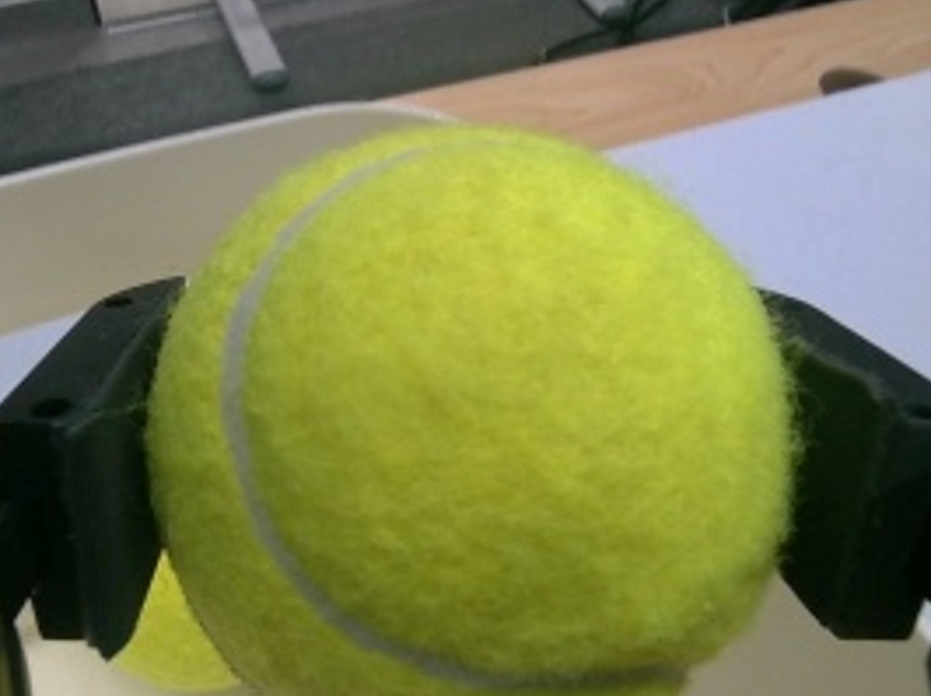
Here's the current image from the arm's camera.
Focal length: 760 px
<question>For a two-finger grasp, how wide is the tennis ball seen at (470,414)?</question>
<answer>4.9 cm</answer>
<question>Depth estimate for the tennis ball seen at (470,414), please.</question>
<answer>4.9 cm</answer>
